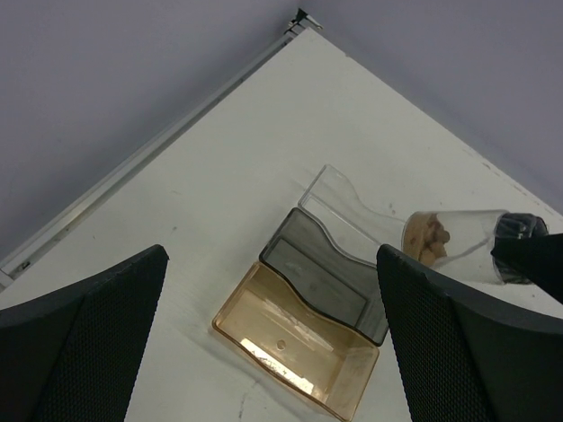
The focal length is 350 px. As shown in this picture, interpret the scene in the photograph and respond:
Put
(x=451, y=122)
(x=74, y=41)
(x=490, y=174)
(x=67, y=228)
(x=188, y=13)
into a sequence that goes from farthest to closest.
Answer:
(x=451, y=122) > (x=490, y=174) > (x=188, y=13) > (x=67, y=228) > (x=74, y=41)

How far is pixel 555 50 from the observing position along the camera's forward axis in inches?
20.57

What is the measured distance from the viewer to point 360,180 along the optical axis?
0.536 m

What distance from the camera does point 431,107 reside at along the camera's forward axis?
2.229ft

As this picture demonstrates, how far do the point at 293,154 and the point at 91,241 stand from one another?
0.289 metres

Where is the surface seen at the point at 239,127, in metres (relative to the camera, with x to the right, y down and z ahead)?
(-0.061, -0.123, 0.515)

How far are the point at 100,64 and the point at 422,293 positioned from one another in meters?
0.375

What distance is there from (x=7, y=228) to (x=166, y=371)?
0.229 meters

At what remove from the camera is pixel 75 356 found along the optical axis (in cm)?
8.7

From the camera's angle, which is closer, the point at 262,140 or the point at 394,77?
the point at 262,140

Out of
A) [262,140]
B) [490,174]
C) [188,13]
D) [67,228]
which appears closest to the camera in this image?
[67,228]

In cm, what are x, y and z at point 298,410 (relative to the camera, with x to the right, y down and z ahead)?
(1.8, 21.5, 37.2)

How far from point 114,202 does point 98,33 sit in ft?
0.586

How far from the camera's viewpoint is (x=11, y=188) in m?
0.350

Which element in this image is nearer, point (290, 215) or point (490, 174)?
point (290, 215)

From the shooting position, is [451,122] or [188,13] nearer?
[188,13]

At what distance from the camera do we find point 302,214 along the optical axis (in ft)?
1.321

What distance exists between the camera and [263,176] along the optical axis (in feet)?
1.603

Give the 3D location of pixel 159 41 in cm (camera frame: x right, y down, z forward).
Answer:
(-14.2, -19.7, 40.8)

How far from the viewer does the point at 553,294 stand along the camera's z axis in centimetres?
23.5

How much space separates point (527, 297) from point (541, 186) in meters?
0.258

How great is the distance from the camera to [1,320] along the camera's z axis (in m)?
0.073

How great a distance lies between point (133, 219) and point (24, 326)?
0.359 m
